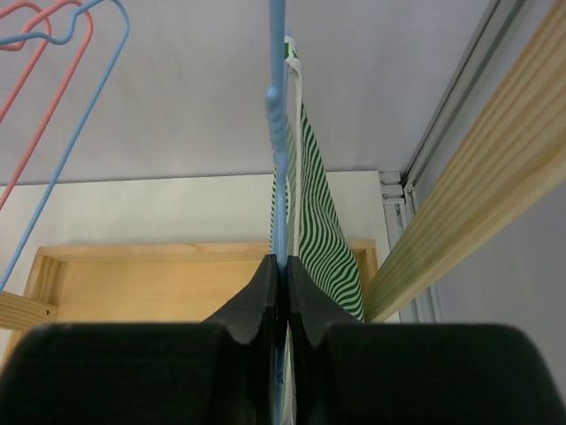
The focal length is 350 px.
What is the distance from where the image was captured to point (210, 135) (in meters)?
0.576

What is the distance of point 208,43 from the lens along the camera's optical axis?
413 millimetres

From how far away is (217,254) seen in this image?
23.00 inches

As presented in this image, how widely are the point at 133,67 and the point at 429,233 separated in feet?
1.355

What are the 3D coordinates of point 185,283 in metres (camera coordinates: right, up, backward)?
(-0.174, -0.116, -0.596)

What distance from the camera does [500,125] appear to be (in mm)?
148

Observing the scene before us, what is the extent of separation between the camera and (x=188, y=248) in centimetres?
57.6

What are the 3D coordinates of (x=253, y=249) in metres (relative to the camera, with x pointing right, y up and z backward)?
(-0.055, -0.054, -0.574)

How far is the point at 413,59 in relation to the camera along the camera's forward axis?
1.459 feet

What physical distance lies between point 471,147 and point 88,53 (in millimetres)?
447

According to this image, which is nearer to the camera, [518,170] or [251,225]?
[518,170]

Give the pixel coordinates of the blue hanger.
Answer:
(278,133)

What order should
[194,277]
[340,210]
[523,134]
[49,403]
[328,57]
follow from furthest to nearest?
[340,210], [194,277], [328,57], [523,134], [49,403]

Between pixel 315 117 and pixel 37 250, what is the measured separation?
51.5 centimetres

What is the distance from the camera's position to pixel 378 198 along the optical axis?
2.150 ft

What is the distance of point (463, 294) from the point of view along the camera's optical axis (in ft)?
1.691

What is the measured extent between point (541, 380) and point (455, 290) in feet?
1.878

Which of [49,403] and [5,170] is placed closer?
[49,403]
